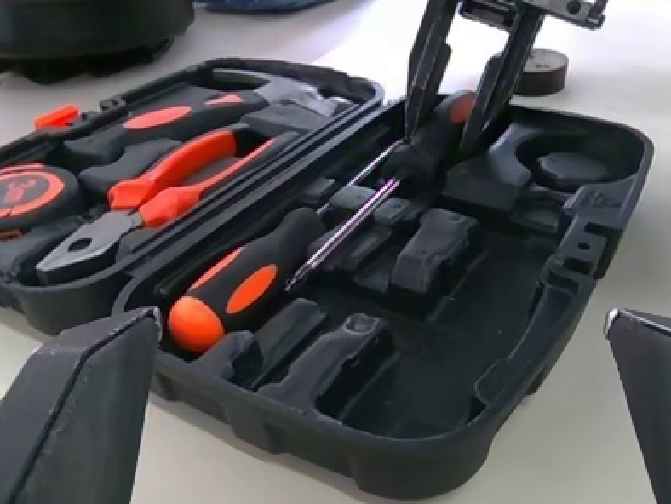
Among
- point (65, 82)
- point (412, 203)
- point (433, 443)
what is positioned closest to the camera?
point (433, 443)

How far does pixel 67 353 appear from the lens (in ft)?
0.253

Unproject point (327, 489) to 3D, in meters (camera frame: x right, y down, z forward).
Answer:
(-0.002, 0.070, 0.194)

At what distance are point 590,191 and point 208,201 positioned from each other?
16.1cm

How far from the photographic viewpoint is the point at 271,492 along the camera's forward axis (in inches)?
7.64

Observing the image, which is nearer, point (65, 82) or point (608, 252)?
point (608, 252)

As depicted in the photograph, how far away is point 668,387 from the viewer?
8.6cm

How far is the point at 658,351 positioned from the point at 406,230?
195 mm

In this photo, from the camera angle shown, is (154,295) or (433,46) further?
(433,46)

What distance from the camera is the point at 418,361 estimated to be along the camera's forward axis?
224mm

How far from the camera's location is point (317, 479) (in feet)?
0.647

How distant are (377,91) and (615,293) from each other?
0.187m

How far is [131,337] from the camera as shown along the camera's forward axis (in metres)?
0.091

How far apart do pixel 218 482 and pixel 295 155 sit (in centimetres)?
16.7

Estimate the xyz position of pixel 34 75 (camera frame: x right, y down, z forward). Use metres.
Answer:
(-0.231, -0.135, 0.524)

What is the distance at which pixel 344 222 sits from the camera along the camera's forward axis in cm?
28.0

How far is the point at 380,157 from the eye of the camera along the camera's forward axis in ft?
1.091

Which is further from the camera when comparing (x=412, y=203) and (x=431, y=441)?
(x=412, y=203)

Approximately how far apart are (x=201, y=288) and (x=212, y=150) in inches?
4.88

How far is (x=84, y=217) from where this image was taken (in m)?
0.304

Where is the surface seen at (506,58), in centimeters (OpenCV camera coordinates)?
(7.8, -8.8, 31.2)

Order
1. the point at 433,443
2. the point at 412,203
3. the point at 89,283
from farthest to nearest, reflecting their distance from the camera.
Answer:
the point at 412,203, the point at 89,283, the point at 433,443

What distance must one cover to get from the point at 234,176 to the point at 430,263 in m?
0.108
